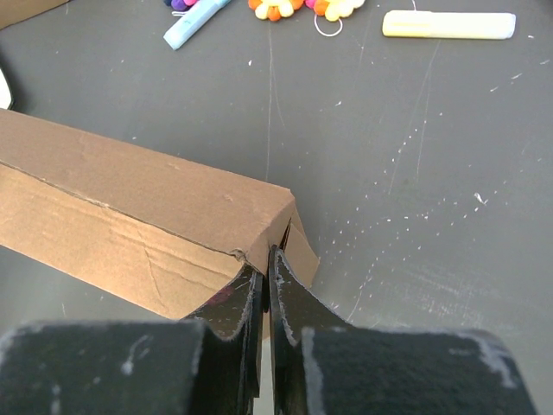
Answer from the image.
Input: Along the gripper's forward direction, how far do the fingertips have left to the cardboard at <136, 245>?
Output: 0.4in
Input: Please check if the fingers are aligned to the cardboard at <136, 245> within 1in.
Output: no
